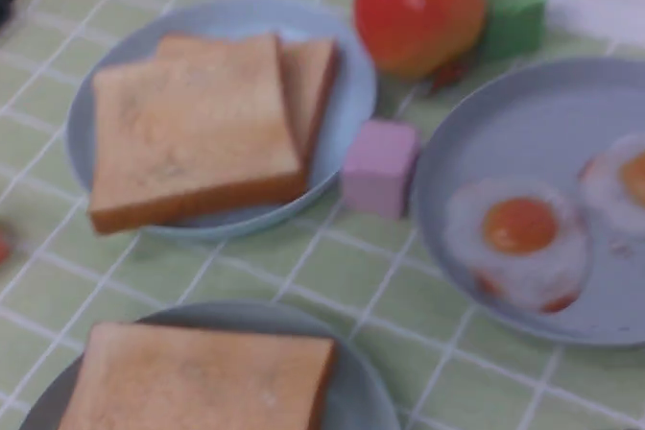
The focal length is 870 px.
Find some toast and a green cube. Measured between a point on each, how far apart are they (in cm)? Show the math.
Toast: pixel (196, 145), depth ≈ 48.2 cm
Green cube: pixel (511, 39), depth ≈ 52.1 cm
Gap across the image ≈ 19.6 cm
Depth gap = 52.1 - 48.2 = 3.9 cm
Total distance = √(gap across the image² + depth gap²) = √(19.6² + 3.9²) = 20.0 cm
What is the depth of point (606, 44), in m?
0.532
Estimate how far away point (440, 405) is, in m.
0.416
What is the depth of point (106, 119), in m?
0.504
